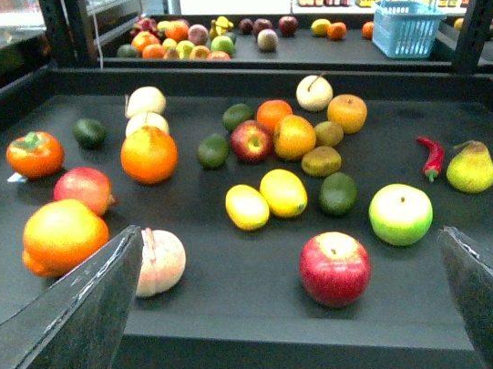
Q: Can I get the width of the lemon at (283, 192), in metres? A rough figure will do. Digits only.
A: 0.06
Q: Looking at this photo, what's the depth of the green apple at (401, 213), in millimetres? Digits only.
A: 501
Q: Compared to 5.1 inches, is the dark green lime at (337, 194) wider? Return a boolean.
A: false
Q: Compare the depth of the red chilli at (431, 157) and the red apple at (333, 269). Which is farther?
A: red chilli
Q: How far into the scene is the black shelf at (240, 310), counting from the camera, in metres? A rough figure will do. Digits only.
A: 0.43
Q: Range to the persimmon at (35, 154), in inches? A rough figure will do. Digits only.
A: 26
